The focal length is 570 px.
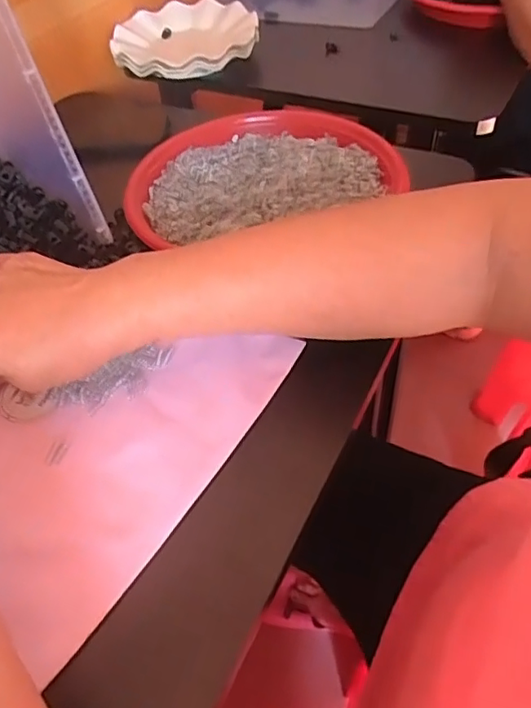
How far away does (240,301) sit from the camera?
1.065 ft

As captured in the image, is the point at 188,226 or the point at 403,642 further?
the point at 188,226

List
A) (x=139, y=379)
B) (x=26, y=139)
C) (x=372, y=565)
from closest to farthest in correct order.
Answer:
(x=139, y=379) < (x=26, y=139) < (x=372, y=565)

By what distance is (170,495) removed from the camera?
12.66 inches

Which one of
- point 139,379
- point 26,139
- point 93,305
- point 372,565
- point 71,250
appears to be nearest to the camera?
point 93,305

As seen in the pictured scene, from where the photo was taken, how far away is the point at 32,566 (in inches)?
11.80

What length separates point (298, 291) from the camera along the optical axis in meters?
0.323

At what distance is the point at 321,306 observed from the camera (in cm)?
32.6

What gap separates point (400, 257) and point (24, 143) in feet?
1.199

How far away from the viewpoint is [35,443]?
35.4cm

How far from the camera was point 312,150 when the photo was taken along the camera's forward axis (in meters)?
0.525

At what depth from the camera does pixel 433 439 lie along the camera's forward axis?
124.4 centimetres

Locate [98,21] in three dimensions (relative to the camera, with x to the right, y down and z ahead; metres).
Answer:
(-0.214, -0.427, 0.715)

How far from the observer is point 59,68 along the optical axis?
0.677 m

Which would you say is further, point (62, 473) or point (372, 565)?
point (372, 565)

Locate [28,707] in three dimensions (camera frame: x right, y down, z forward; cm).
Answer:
(-8.9, 13.3, 21.4)

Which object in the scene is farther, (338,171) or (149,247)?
(338,171)

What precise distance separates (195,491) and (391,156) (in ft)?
1.192

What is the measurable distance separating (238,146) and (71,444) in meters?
0.342

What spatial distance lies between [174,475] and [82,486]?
0.175 feet

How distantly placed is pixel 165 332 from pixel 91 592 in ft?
0.469

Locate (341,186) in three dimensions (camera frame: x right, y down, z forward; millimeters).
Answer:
(65, -146, 491)

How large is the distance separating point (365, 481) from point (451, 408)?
0.698 metres
